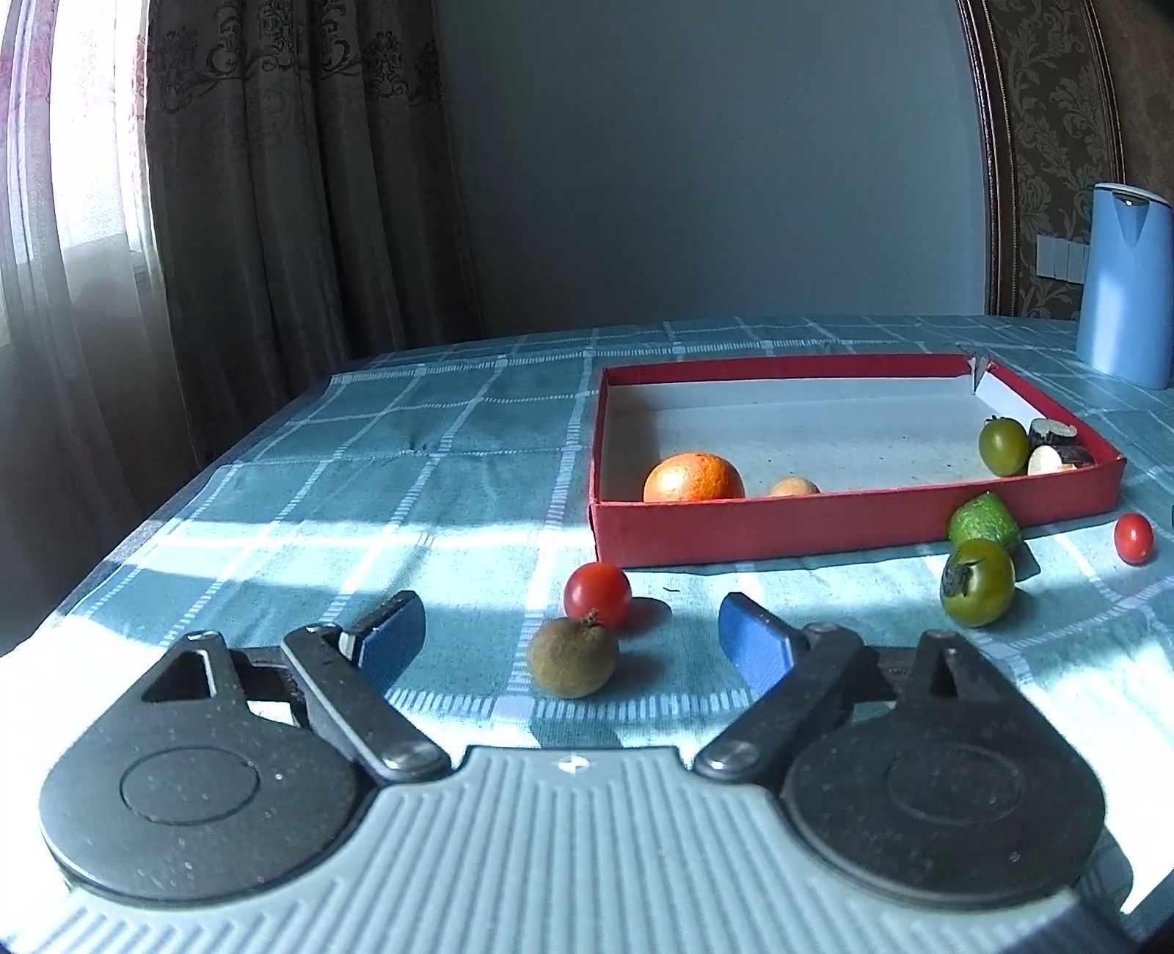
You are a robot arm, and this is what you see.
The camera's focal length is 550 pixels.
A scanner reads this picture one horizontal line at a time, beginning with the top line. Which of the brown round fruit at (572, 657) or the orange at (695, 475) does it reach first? the orange
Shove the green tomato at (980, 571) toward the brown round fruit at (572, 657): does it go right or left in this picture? left
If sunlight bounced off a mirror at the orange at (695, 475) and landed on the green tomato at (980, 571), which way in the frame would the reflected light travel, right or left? right
